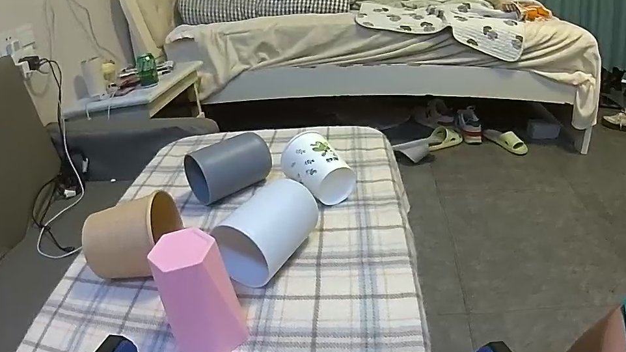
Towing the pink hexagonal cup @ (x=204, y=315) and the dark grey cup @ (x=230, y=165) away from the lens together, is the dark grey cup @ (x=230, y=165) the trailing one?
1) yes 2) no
2
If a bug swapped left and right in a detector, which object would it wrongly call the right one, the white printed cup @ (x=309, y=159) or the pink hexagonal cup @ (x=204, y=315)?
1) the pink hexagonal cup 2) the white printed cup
1
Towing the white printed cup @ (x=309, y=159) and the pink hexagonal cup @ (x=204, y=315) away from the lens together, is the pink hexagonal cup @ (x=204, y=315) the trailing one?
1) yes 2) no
1
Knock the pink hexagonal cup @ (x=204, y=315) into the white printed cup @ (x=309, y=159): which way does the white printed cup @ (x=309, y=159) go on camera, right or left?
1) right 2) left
1
